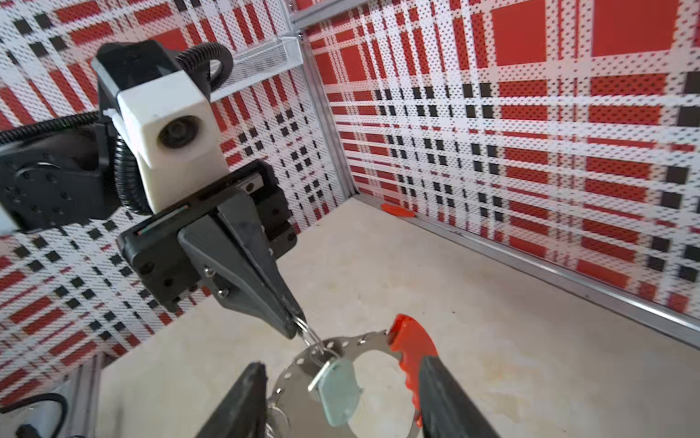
(1) How far away does the point at (62, 231) sit from the point where this was shot in millimetres?
Solution: 604 millimeters
(2) Which one is closer to the lens, the point at (698, 140) or the point at (418, 123), in this image?
Solution: the point at (698, 140)
(3) what is distance of the point at (431, 426) to the camera
Report lengths in millimetres.
Solution: 86 millimeters
(4) Compute the norm of the vector from the point at (577, 366) to the point at (353, 61). Report lengths in millimetres.
Solution: 637 millimeters
(5) how far is it the point at (431, 426) to the point at (698, 140)
Report lengths in millimetres.
Solution: 442 millimeters
(6) How far away from the viewer does the point at (351, 84) sit in millimetres?
Solution: 721 millimeters
(7) Tell me how far into the scene the point at (577, 366) sits, measured from the camera. Report lengths in millimetres.
Solution: 394 millimeters
